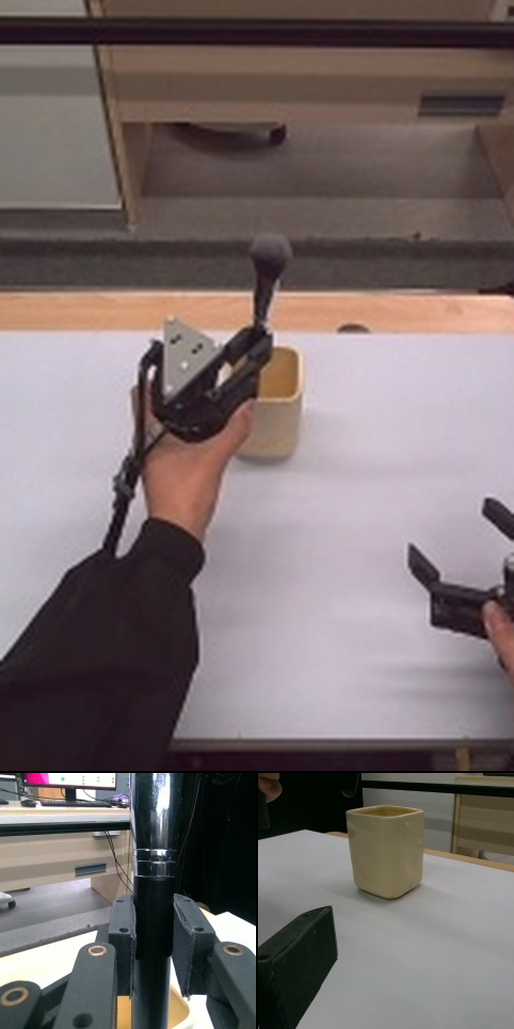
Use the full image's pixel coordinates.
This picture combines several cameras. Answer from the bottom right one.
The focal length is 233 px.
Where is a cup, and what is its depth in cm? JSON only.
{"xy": [386, 850], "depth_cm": 27.5}
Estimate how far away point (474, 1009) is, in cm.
17.4
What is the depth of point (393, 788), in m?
1.27
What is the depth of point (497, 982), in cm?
19.6
